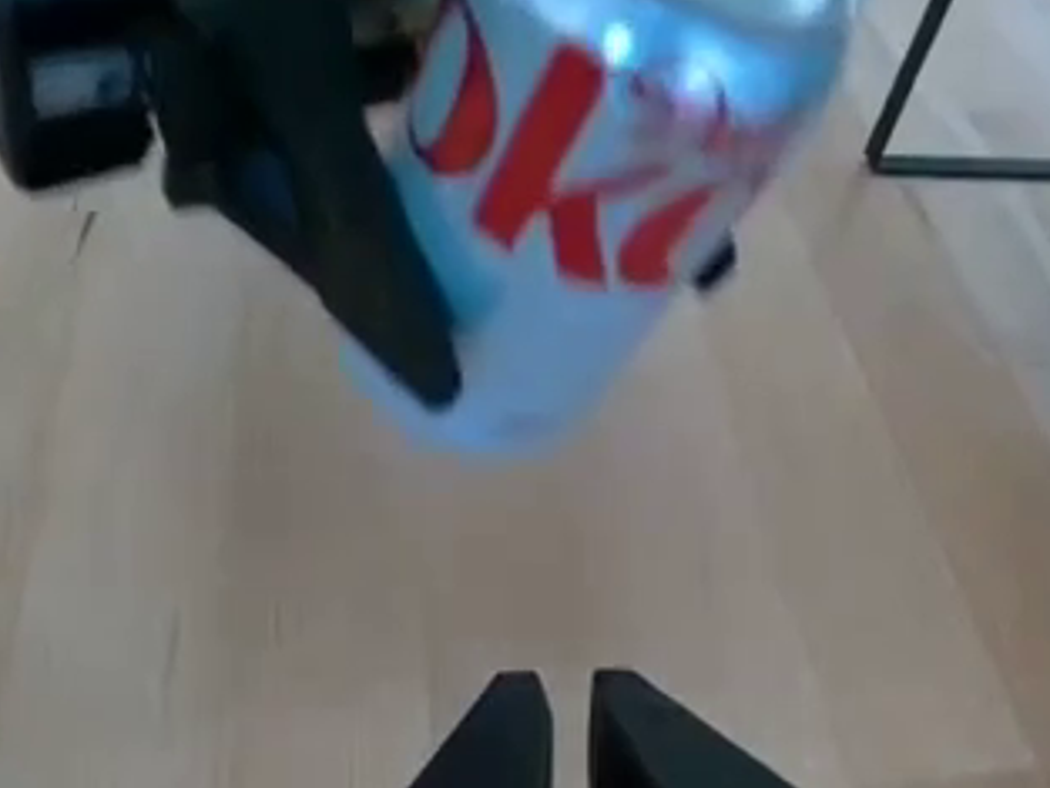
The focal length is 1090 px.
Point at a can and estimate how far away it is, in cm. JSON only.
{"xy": [628, 75], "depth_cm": 13.3}
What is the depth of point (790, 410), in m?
0.319
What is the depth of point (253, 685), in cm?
24.6
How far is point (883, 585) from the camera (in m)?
0.279
